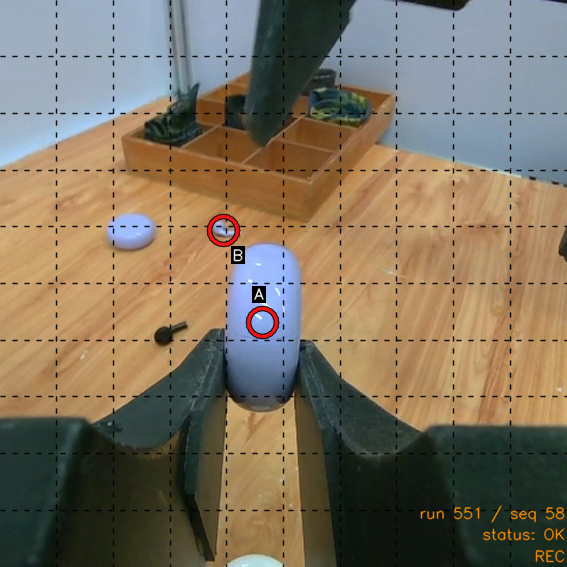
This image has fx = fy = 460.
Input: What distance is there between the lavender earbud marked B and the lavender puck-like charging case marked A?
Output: distance from the lavender earbud marked B to the lavender puck-like charging case marked A is roughly 389 millimeters
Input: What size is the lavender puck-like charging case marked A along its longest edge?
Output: Along its longest axis, the lavender puck-like charging case marked A measures 46 millimeters.
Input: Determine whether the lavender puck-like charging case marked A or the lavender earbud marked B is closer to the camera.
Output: Of the lavender puck-like charging case marked A and the lavender earbud marked B, the one in front from the camera's view is the lavender puck-like charging case.
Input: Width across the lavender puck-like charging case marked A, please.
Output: The span of the lavender puck-like charging case marked A from edge to edge is 20 millimeters.
